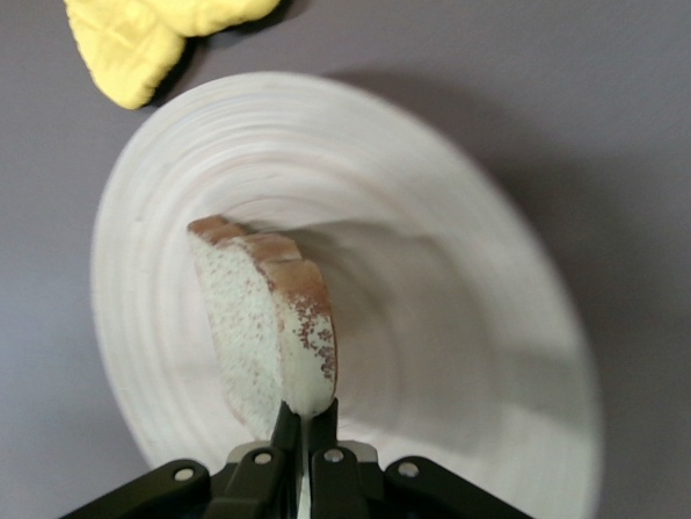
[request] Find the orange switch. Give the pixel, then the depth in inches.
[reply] This photo doesn't show any orange switch.
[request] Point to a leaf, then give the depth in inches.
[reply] This image doesn't seem to have a leaf in it.
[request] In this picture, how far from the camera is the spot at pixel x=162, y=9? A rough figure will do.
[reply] 9 in
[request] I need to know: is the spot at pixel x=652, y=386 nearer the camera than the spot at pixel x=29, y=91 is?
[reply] yes
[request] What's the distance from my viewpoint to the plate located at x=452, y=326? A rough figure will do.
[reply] 9 in
